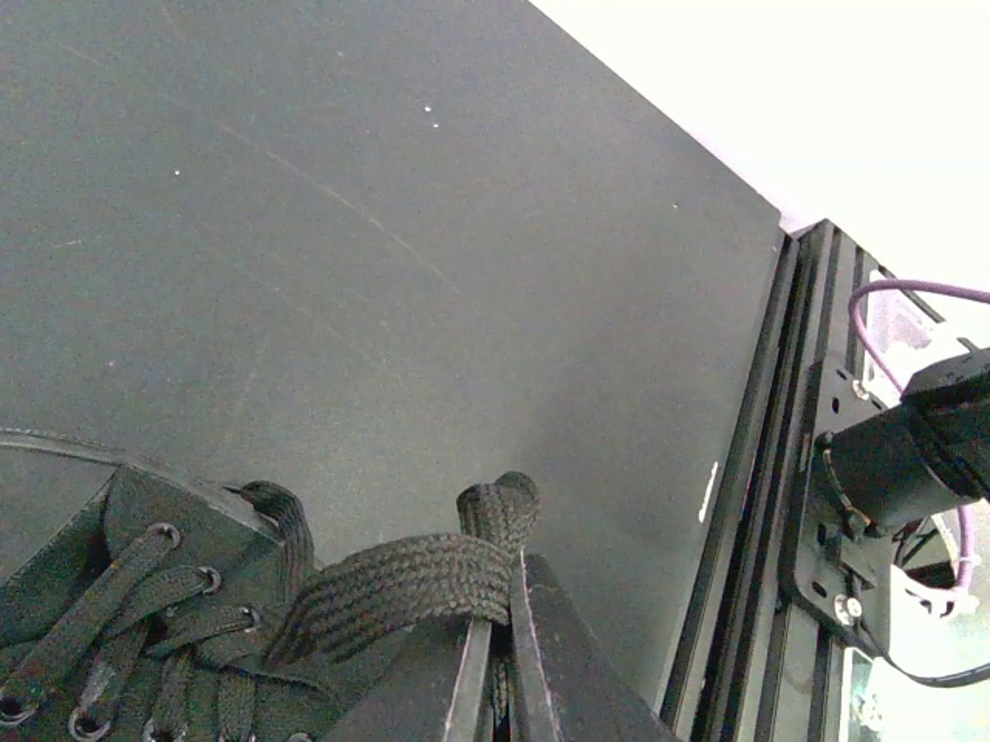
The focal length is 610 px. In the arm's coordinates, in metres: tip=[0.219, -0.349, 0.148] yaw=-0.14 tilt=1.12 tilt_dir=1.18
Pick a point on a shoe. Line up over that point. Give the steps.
Shoe: at (109, 620)
Going straight down, the gripper lands at: (353, 667)
Error right in the image ≈ -0.060 m
Error up in the image ≈ 0.006 m
Image right, in the arm's axes = (cos(yaw), sin(yaw)) = (cos(-0.14), sin(-0.14)) = (0.990, -0.140)
Image up, in the arm's axes = (-sin(yaw), cos(yaw)) = (0.140, 0.990)
Move = error right * image right + error up * image up = -0.060 * (0.990, -0.140) + 0.006 * (0.140, 0.990) = (-0.059, 0.014) m
New position = tip + move = (0.219, -0.349) + (-0.059, 0.014) = (0.160, -0.335) m
Length of the move = sqrt((-0.059)^2 + 0.014^2) = 0.061 m
Lined up before moving (within 0.02 m)? 0.061 >= 0.02, so no
